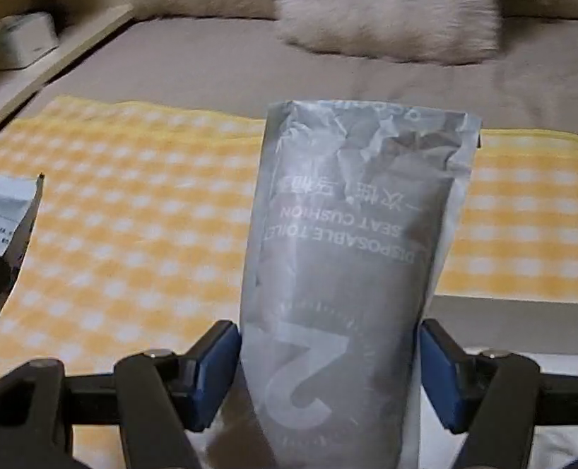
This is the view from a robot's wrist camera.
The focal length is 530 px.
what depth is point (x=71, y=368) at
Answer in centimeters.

around 39.7 cm

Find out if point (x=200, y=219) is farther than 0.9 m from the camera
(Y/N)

N

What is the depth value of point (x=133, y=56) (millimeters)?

around 854 mm

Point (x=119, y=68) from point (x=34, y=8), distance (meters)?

around 0.432 m

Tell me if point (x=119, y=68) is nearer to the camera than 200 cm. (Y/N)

Y

